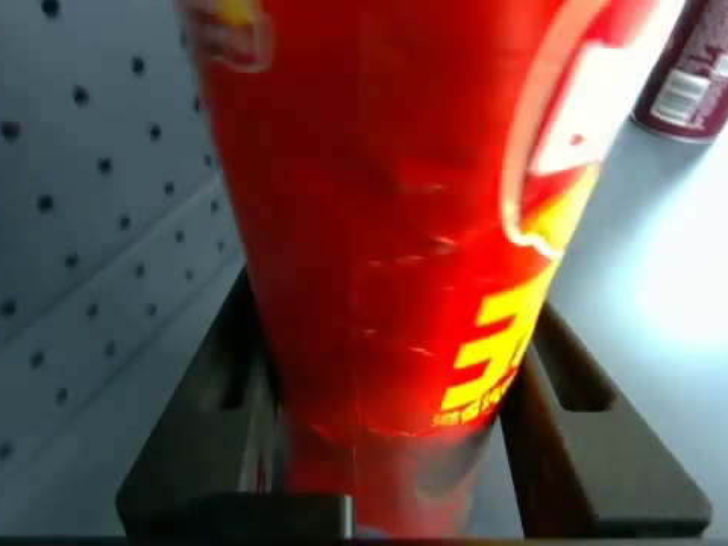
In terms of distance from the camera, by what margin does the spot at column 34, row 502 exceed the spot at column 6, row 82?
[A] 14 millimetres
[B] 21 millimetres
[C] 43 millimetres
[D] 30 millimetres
[C]
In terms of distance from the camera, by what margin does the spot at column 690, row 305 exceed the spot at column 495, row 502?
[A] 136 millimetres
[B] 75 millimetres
[B]
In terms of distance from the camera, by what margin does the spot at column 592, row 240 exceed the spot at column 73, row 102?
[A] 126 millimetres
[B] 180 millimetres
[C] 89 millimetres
[A]
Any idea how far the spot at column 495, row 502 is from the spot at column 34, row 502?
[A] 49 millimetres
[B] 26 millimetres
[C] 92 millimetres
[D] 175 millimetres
[D]
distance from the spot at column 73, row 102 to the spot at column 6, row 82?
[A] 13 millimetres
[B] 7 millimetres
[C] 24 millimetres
[C]
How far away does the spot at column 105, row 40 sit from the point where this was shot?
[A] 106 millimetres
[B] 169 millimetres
[B]
